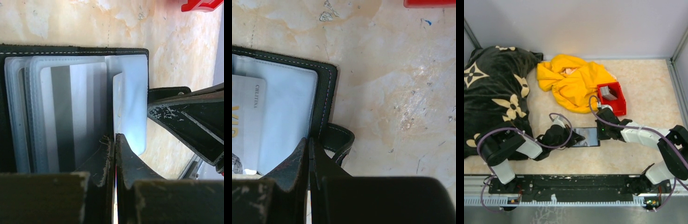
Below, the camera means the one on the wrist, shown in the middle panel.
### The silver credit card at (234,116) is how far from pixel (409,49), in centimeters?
12.9 centimeters

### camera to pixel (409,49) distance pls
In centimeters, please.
12.6 centimeters

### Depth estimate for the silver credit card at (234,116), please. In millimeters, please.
143 millimeters

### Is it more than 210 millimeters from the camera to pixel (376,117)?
No

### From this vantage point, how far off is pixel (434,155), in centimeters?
14.8 centimeters

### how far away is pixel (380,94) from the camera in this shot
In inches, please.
5.4 inches

